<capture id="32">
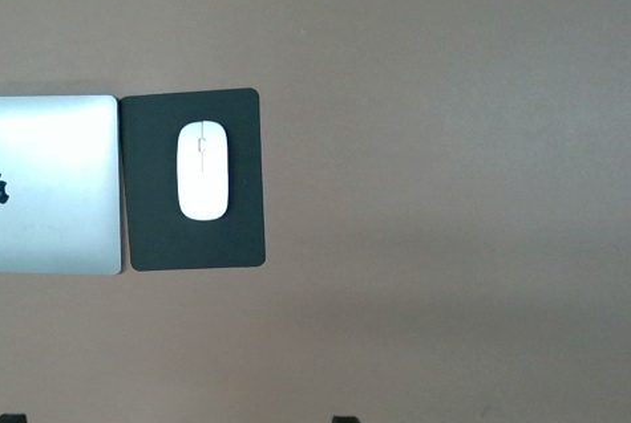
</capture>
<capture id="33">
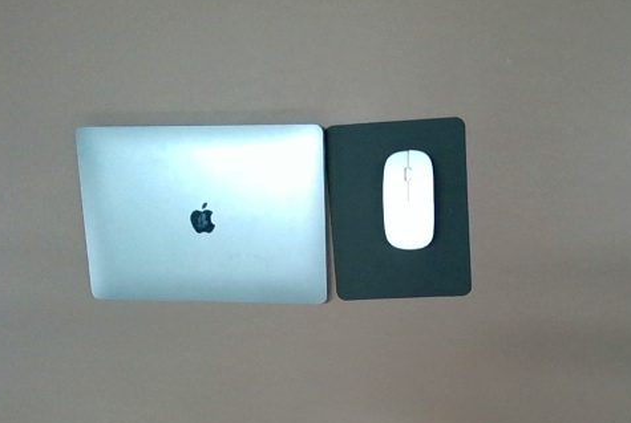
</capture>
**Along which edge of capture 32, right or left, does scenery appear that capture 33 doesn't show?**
right

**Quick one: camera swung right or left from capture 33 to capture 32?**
right

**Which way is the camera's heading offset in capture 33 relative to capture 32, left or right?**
left

